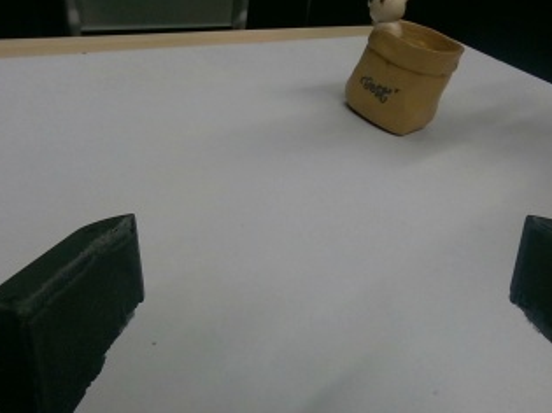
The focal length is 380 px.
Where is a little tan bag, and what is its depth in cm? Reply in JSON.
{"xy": [407, 65], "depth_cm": 30.4}
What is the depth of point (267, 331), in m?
0.17
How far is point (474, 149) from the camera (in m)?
0.36
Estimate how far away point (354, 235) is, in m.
0.23
